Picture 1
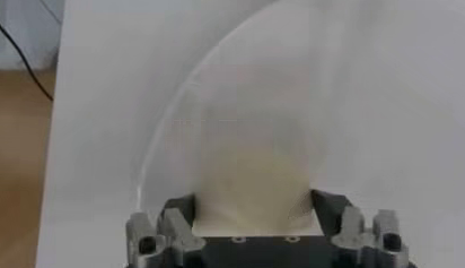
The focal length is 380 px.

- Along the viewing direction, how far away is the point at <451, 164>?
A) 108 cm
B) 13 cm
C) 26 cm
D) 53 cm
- C
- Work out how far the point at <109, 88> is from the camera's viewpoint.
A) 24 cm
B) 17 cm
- A
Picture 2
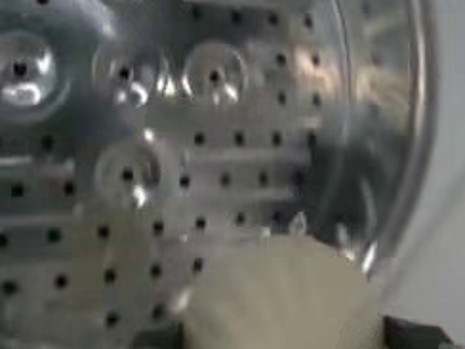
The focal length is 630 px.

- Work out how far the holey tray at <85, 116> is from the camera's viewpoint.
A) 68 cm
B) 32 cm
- B
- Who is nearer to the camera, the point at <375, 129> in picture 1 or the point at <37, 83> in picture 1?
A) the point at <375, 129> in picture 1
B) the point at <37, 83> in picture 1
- A
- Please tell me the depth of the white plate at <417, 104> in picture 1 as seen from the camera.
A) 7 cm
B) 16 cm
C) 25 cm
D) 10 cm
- C
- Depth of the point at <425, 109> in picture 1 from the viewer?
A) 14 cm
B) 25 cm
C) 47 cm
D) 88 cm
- B
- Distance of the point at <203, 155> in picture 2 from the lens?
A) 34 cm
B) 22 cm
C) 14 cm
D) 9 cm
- A
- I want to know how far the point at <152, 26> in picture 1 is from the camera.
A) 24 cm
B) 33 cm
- A
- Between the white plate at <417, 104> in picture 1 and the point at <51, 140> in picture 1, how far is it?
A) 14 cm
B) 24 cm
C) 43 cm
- B
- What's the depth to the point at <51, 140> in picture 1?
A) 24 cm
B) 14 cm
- A
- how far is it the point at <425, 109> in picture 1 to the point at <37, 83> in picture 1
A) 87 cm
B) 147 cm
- A
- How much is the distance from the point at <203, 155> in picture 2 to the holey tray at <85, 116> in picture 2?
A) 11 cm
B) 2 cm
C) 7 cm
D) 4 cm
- C
